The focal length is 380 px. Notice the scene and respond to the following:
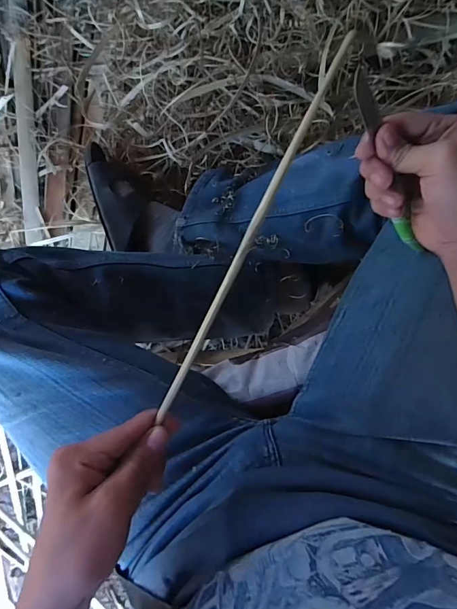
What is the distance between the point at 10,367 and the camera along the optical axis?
1.275 ft

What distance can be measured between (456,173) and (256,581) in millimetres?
305

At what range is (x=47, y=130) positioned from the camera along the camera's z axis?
2.050ft

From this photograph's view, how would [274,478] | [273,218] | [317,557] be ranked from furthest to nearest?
[273,218]
[274,478]
[317,557]

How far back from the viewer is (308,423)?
386 mm

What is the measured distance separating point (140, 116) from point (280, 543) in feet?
1.883

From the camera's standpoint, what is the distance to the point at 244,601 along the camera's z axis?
26.7cm

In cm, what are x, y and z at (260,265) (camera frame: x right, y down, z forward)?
(4.3, -5.7, 54.1)

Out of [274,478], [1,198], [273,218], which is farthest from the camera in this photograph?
[1,198]

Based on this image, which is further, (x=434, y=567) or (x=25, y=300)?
(x=25, y=300)

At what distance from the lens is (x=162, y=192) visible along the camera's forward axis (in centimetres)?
61.3

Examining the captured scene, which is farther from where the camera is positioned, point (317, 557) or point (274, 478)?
point (274, 478)

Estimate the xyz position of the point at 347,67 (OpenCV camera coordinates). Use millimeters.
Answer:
(165, -330, 518)

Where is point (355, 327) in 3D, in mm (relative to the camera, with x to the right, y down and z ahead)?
(123, 21, 386)

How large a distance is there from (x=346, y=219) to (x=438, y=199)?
0.182 m

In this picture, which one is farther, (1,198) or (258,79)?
(1,198)

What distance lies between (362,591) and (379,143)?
29.0 centimetres

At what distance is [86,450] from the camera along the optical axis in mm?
261

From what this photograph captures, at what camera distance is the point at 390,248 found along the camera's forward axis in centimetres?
39.0

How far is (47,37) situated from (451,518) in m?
0.838

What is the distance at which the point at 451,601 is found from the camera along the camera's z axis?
223 millimetres

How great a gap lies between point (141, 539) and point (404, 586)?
0.231 metres

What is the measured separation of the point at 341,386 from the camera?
0.381 meters
